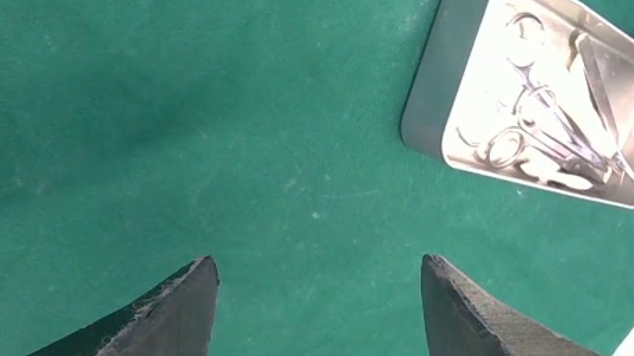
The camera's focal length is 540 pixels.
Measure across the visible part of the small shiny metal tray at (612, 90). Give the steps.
Physical size: about 9.8 cm
Edge pixels: (520, 183), (581, 4)
Size in pixels = sqrt((581 - 520)^2 + (183 - 4)^2) = 189 px
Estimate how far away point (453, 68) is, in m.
0.23
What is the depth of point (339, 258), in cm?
25.0
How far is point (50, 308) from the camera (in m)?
0.18
